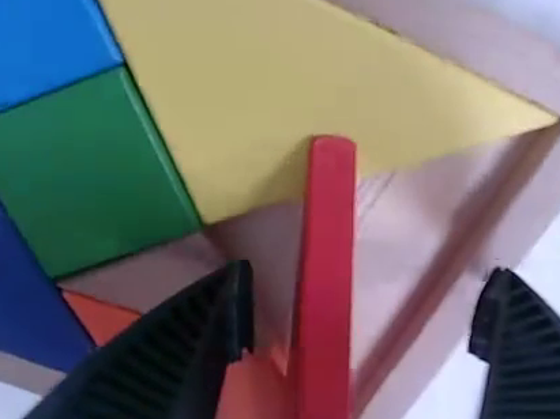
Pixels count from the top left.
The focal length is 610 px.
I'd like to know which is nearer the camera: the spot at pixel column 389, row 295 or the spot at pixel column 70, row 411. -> Should be the spot at pixel column 70, row 411.
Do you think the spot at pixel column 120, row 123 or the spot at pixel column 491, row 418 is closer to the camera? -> Should be the spot at pixel column 491, row 418.
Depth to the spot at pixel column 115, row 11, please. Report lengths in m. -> 0.104 m or so.
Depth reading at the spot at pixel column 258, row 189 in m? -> The camera is 0.119 m from the spot at pixel column 258, row 189.
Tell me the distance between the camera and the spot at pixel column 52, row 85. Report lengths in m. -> Around 0.110 m.
